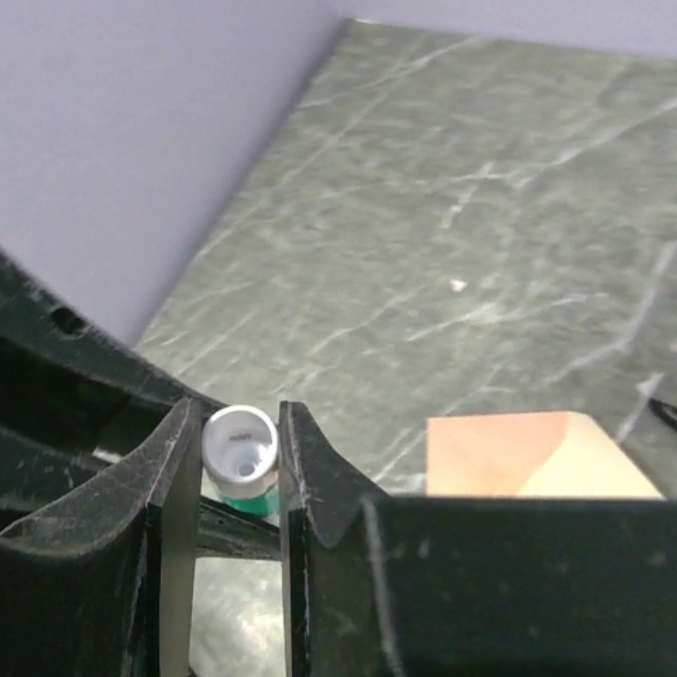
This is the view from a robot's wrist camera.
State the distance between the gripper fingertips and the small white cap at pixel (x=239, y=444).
8 mm
